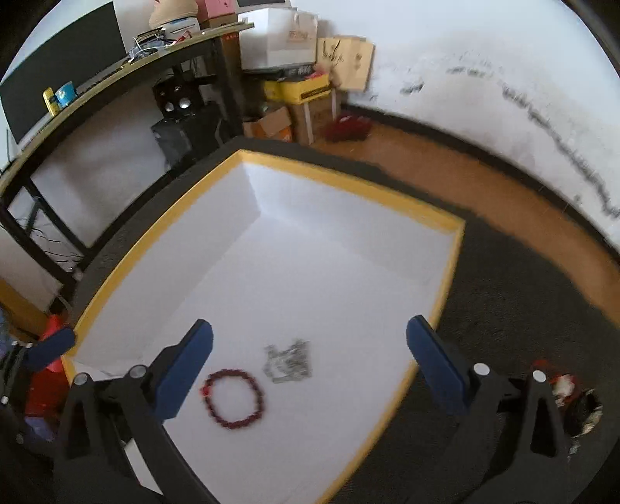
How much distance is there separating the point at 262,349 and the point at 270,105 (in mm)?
1233

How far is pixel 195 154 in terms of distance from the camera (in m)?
0.870

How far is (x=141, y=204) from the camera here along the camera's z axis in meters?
1.071

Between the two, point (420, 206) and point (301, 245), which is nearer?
point (420, 206)

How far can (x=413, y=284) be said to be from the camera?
9.49 inches

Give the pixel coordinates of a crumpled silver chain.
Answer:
(289,363)

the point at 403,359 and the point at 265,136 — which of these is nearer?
the point at 403,359

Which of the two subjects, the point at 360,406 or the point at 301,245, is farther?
the point at 301,245

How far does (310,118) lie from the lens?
113.8cm

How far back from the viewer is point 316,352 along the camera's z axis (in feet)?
0.711

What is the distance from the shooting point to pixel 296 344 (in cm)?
22.4

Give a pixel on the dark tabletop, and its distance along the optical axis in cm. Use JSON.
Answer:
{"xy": [504, 318], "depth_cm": 20.6}

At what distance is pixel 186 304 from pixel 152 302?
0.048 metres

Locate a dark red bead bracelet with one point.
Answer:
[233, 399]

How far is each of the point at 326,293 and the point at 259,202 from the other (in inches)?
5.91

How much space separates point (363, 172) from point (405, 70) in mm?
1179

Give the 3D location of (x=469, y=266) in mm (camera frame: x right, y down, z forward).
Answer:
(198, 15, 252)

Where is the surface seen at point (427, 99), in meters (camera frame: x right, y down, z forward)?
(0.669, -0.891, 1.031)

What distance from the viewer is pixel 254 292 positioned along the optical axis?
0.856 feet

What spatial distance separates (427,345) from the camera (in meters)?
0.086
